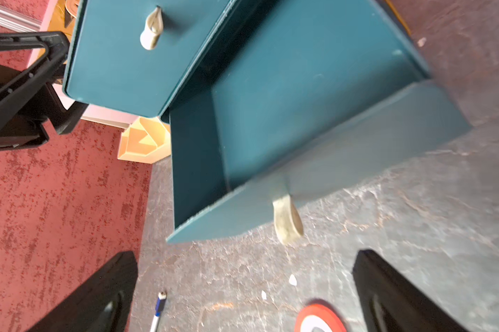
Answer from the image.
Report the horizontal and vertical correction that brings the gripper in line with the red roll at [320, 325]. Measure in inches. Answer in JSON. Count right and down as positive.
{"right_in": 2.7, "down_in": 5.9}
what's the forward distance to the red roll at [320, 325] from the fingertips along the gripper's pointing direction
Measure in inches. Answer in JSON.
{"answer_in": 2.1}
